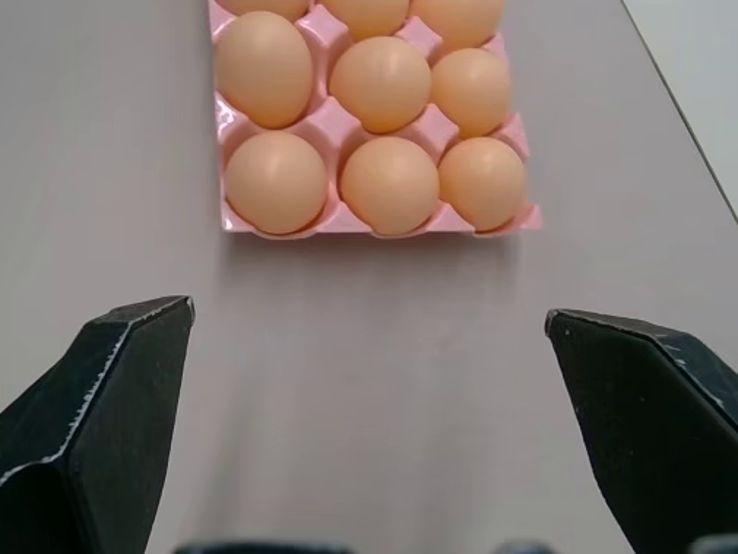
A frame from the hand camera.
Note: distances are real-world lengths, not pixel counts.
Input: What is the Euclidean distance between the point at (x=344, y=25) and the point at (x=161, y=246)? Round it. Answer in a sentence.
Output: I'd say 12 cm.
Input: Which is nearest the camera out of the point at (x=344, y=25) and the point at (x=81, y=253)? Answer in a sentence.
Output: It looks like the point at (x=81, y=253) is nearer.
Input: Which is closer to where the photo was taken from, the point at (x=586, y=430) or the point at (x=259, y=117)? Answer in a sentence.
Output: That's the point at (x=586, y=430).
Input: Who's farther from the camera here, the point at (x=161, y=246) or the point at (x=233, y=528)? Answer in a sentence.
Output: I'd go with the point at (x=161, y=246).
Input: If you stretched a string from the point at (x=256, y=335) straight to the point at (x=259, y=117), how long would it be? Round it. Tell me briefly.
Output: About 9 cm.
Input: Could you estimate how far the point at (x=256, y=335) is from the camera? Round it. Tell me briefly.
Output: Roughly 22 cm from the viewpoint.
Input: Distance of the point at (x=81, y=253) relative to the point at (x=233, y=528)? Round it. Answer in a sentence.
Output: My estimate is 12 cm.
